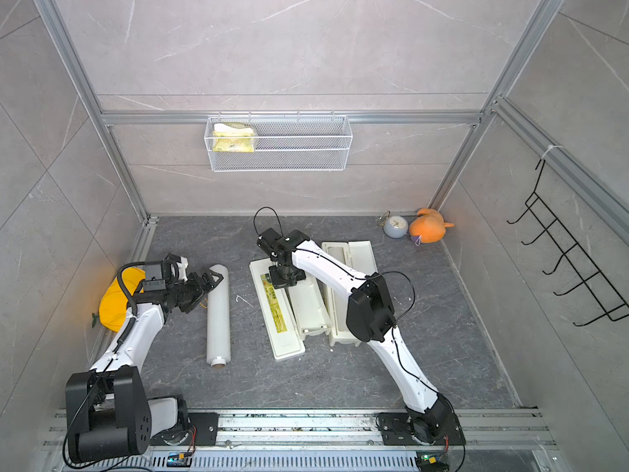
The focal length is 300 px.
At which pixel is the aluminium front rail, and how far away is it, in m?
(239, 429), 0.763 m
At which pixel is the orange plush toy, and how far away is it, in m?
(429, 224), 1.093 m
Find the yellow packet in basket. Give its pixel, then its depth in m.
(227, 137), 0.885 m
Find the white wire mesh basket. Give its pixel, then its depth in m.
(250, 143), 0.884 m
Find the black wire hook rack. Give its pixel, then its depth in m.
(615, 308), 0.588 m
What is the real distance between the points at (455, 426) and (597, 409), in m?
0.280
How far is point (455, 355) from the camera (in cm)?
87.5
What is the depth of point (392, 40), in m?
0.785
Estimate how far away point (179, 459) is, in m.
0.736
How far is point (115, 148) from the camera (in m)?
1.006
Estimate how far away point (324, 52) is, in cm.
80.3
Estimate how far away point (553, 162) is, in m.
0.701
